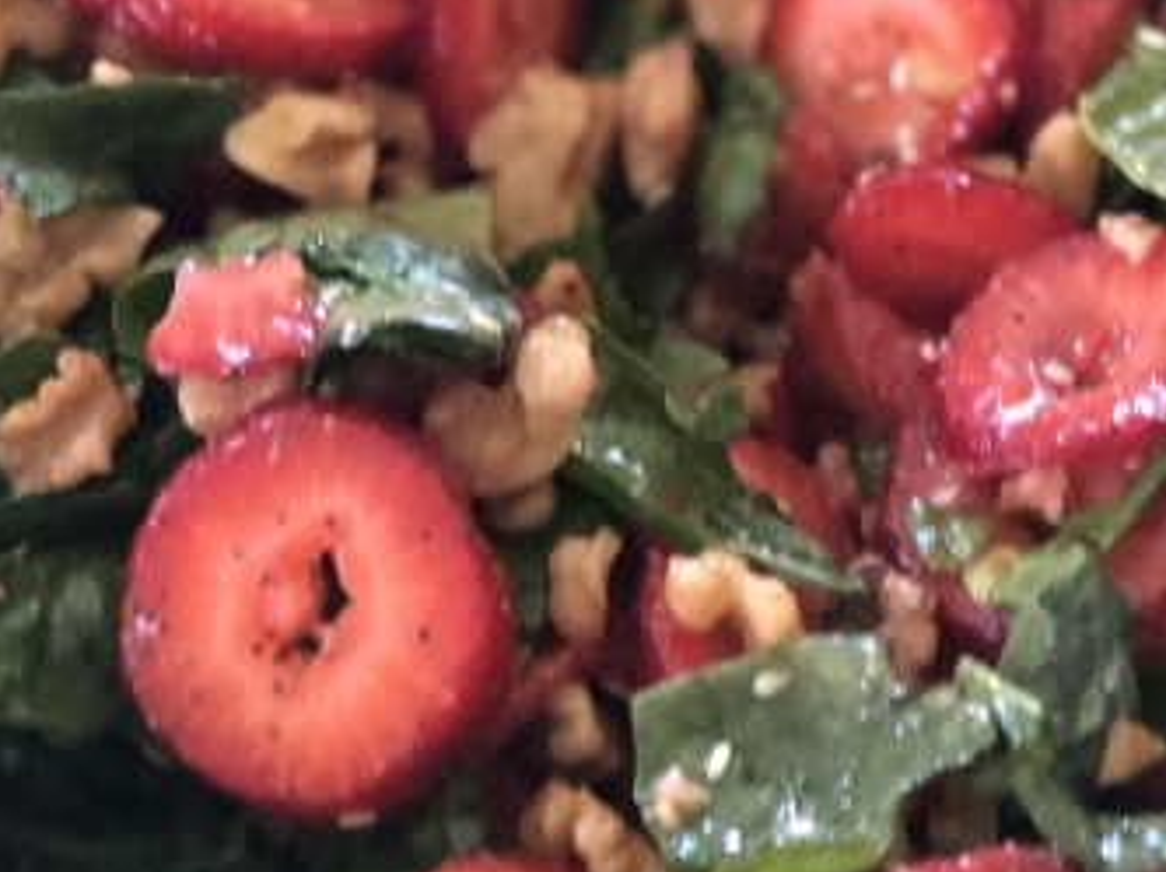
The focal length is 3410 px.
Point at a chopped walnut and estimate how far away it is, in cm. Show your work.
Position in the image: (544, 155)
Edges: (505, 257), (572, 75)
Apparent span = √((572 - 505)² + (257 - 75)²) = 194 px
True span ≈ 1.7 cm
Distance = focal length · true span / apparent span = 3410 · 1.7 / 194 = 29.9 cm
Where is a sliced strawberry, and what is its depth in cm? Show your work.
Position in the image: (316, 614)
Edges: (281, 404), (348, 817)
Apparent span = √((348 - 281)² + (817 - 404)²) = 418 px
True span ≈ 3.1 cm
Distance = focal length · true span / apparent span = 3410 · 3.1 / 418 = 25.3 cm
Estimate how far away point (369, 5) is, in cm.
29.2
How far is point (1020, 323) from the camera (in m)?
0.263
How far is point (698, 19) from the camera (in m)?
0.309
